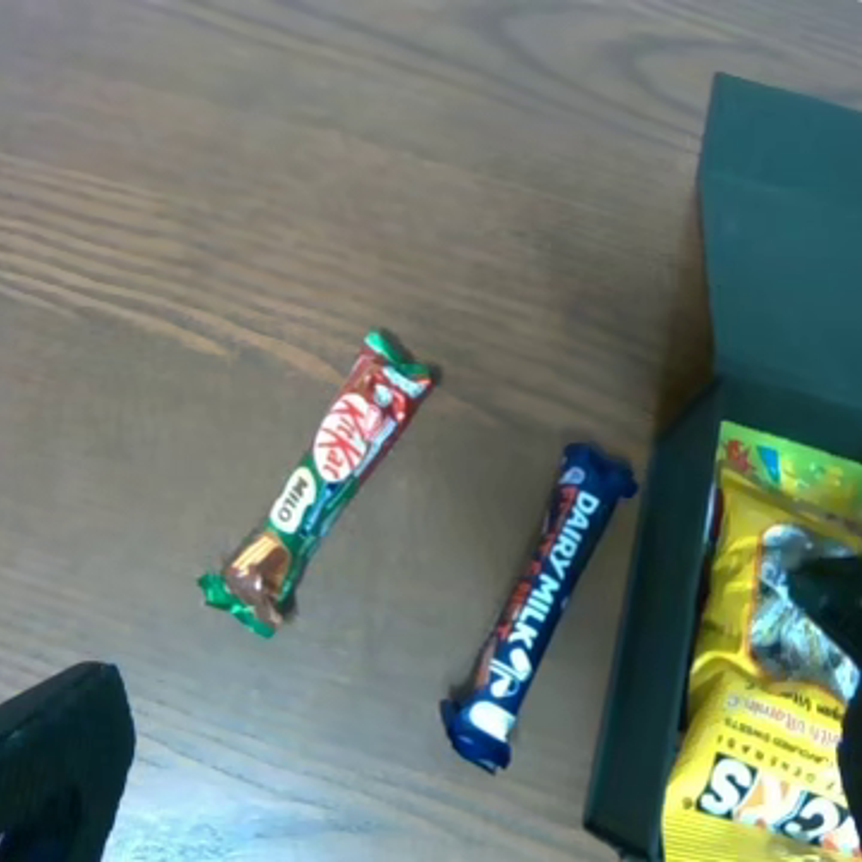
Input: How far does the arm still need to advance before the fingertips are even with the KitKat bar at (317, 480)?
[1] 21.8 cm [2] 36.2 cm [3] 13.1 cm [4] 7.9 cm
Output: [1] 21.8 cm
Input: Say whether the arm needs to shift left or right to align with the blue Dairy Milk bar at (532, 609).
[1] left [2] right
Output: [2] right
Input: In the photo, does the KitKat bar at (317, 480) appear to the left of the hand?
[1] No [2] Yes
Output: [2] Yes
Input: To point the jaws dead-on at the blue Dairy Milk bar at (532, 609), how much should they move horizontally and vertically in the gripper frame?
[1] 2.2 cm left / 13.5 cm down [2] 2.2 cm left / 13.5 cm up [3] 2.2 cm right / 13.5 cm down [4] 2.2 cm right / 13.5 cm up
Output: [3] 2.2 cm right / 13.5 cm down
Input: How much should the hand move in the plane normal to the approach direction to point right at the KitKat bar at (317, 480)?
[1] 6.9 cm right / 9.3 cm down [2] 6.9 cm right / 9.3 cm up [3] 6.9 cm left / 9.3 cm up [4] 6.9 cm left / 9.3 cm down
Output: [4] 6.9 cm left / 9.3 cm down
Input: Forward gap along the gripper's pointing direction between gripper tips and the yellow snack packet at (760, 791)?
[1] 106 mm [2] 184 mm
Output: [1] 106 mm
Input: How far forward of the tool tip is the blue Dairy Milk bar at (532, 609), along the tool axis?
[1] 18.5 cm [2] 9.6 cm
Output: [1] 18.5 cm
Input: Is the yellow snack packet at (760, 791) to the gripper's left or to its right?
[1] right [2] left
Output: [1] right
